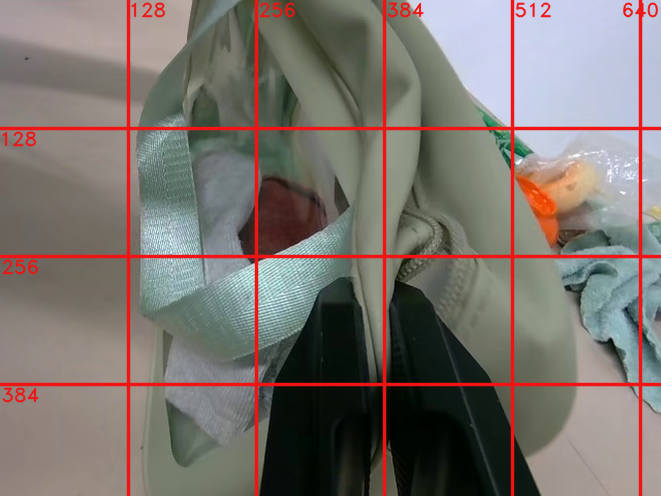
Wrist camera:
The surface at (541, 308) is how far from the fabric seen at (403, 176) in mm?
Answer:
44 mm or so.
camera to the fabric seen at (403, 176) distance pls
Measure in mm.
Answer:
Depth: 98 mm.
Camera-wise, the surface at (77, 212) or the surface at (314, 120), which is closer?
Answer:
It looks like the surface at (314, 120) is nearer.
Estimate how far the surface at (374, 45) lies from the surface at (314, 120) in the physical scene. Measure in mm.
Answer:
Roughly 26 mm.
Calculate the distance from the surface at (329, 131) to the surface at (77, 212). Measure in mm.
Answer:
I get 183 mm.
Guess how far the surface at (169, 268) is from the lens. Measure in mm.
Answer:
That's 137 mm.
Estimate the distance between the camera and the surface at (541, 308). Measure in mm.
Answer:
Around 92 mm.
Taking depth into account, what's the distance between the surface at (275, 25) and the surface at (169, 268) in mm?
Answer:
Around 86 mm, point to point.
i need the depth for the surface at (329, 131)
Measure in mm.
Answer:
Maybe 117 mm.
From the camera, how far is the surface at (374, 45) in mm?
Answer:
107 mm from the camera.
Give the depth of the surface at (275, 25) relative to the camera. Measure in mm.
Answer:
Maybe 129 mm.
